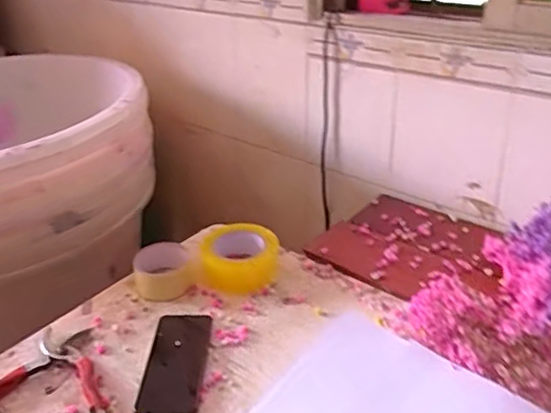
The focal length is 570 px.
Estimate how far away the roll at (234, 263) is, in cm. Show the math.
Edges: (198, 259), (278, 259)
Real span ≈ 12.7 cm
Apparent span = 278 - 198 = 80 px
Depth = focal length * real span / apparent span = 570 * 12.7 / 80 = 90.5 cm
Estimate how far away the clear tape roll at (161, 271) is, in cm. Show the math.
Edges: (133, 273), (196, 273)
Real span ≈ 9.8 cm
Apparent span = 196 - 133 = 63 px
Depth = focal length * real span / apparent span = 570 * 9.8 / 63 = 88.7 cm
